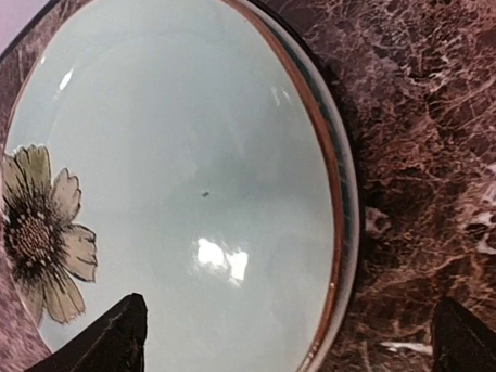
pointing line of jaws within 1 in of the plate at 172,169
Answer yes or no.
no
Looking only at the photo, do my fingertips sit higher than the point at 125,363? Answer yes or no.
yes
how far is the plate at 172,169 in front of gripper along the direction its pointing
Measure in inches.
2.6 in
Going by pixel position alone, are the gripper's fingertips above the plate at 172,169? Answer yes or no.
no
